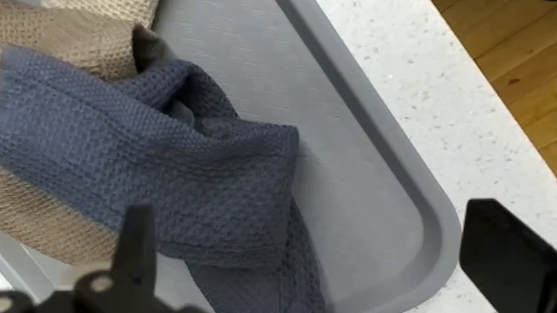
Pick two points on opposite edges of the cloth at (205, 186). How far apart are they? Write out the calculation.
True span ~ 23.7 cm
Endpoints: (8, 47), (317, 266)
Apparent span = sqrt((317 - 8)**2 + (266 - 47)**2) = 379 px
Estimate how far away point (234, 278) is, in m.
0.375
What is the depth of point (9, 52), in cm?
30.3
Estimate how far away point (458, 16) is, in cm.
110.5
